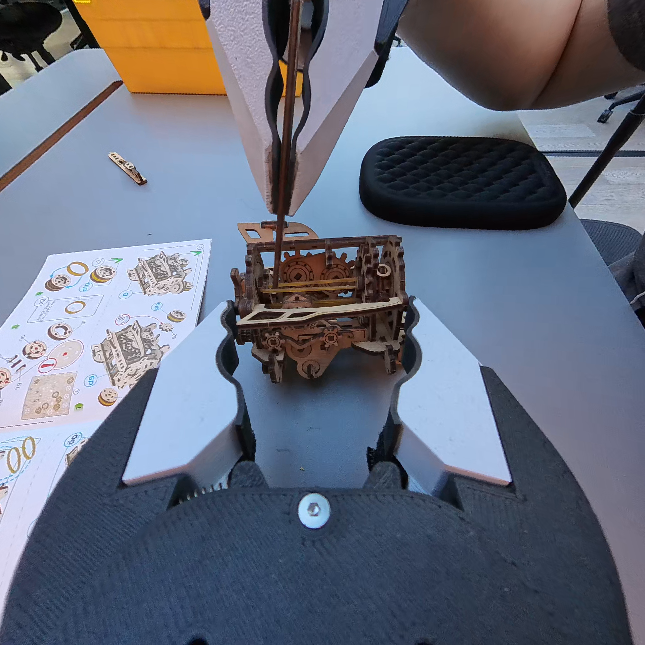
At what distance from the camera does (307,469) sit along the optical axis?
0.486 ft

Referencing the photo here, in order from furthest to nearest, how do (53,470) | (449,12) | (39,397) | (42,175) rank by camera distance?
(42,175) → (449,12) → (39,397) → (53,470)

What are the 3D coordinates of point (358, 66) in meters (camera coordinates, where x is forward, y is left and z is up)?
(0.098, -0.013, 0.093)

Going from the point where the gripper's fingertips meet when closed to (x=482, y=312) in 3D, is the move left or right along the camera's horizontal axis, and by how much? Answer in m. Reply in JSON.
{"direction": "right", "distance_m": 0.118}

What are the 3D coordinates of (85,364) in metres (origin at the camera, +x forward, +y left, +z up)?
(0.179, 0.156, -0.028)

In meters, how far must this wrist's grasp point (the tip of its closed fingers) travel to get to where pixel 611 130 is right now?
2.662

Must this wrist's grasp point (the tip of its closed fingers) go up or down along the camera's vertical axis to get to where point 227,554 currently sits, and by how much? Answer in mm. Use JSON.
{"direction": "down", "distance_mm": 53}

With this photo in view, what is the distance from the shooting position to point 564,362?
17.6cm

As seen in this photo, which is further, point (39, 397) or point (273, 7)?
point (39, 397)

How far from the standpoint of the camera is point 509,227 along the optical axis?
0.238 meters

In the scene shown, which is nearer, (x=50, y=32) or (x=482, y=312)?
(x=482, y=312)

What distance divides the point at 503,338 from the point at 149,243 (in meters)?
0.297

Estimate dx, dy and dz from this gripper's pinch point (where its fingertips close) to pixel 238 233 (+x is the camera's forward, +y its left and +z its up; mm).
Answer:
(94, 76, 66)

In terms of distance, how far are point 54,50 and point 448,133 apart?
4.667 metres

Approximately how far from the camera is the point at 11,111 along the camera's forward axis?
0.393 metres

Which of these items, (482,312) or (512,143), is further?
(512,143)

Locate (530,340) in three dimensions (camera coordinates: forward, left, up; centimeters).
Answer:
(18.5, -14.2, -1.3)

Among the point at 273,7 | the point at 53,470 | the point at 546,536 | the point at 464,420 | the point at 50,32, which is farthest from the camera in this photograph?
the point at 50,32

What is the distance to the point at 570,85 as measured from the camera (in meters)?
0.262

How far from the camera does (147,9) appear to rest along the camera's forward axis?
0.324 m

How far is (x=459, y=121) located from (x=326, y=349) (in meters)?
0.377

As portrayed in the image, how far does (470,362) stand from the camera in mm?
89

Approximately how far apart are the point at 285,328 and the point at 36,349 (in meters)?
0.186

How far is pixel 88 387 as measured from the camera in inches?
6.75

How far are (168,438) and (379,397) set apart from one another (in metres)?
0.126

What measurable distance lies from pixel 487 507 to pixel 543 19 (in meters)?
0.372

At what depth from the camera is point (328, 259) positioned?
151 mm
